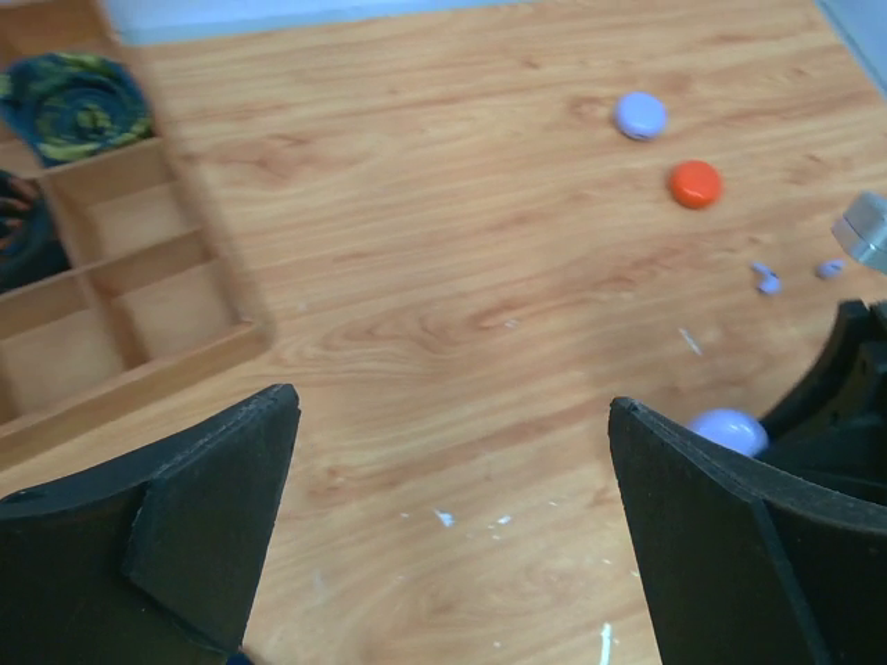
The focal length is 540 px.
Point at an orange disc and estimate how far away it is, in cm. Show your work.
Pixel: (695, 180)
Opposite edges: (670, 184), (721, 184)
Apparent size = 721 - 670 = 51 px
Physical size ~ 4.8 cm
Distance = focal length * physical size / apparent size = 540 * 4.8 / 51 = 50.8 cm
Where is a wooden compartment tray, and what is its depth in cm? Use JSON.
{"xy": [153, 311], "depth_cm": 39.9}
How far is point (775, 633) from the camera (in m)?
0.072
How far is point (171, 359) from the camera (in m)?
0.344
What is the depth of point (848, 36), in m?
0.698
